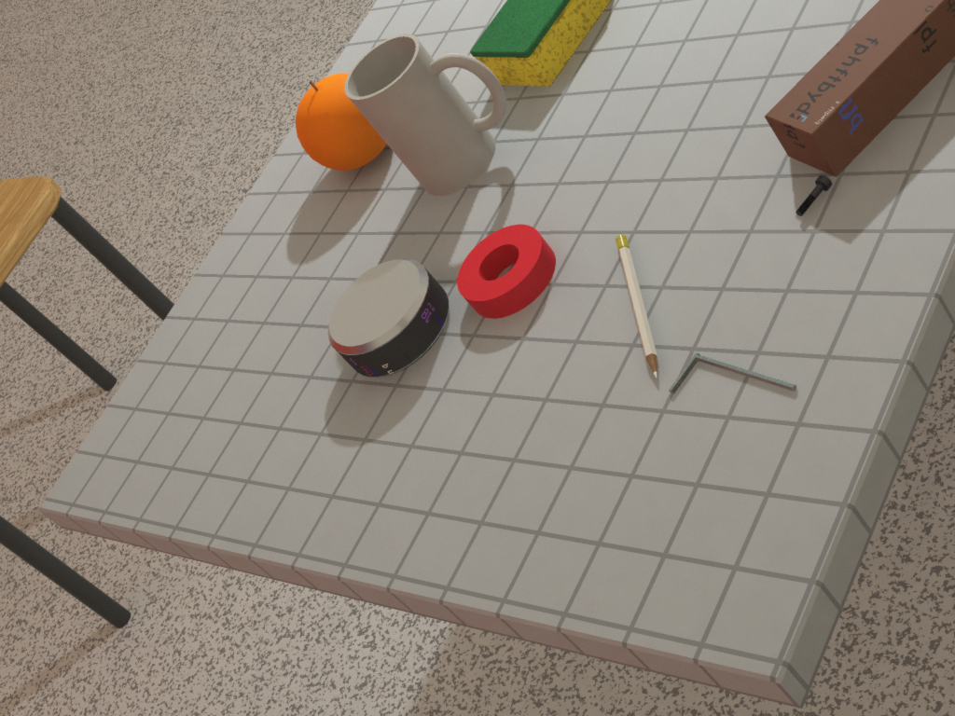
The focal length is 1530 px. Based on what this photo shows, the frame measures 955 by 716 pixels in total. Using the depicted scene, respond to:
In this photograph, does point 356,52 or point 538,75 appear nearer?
point 538,75

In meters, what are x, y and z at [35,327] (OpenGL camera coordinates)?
(-0.696, 0.048, -2.406)

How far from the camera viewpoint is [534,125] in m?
1.156

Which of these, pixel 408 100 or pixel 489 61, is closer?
pixel 408 100

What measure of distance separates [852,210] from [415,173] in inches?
14.64

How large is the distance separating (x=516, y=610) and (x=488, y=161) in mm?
416

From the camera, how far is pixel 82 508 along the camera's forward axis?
117.3 centimetres

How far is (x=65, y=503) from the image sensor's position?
46.87 inches

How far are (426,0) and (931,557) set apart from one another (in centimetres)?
70.6

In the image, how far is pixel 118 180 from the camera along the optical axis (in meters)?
2.992

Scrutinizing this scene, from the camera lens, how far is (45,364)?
268.5 centimetres

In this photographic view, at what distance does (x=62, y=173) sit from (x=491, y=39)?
2.158 metres

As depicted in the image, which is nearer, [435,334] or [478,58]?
[435,334]

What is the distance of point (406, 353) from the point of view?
1.043m

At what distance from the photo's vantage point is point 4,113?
357.3 centimetres

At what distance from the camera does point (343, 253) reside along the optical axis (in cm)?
119.3

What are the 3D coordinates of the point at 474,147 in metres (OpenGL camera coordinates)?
(-0.002, 0.158, -1.145)
